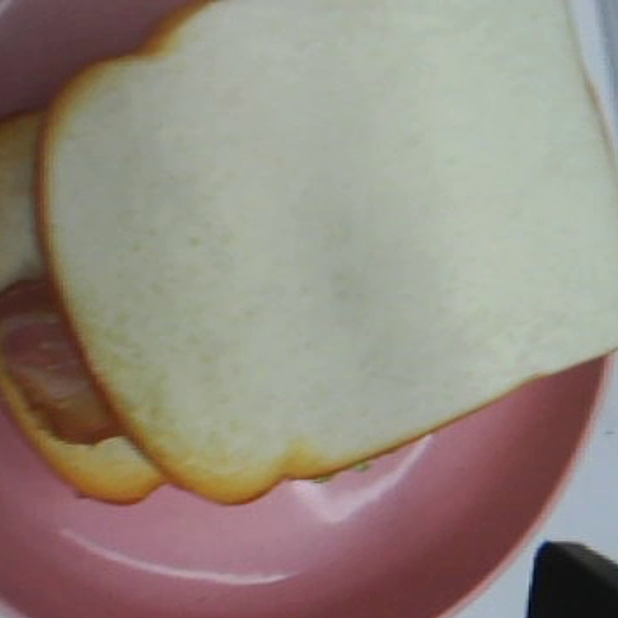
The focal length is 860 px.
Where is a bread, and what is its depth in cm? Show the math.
Pixel: (333, 219)
Endpoints: (66, 305), (601, 127)
Apparent size = sqrt((601 - 66)^2 + (305 - 127)^2) = 564 px
Real size: about 12.4 cm
Distance from the camera = focal length * real size / apparent size = 860 * 12.4 / 564 = 18.9 cm
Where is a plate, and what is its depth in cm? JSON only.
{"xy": [305, 582], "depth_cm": 24.9}
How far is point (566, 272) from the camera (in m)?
0.194
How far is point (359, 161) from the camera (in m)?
0.186
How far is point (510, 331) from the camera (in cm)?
19.4
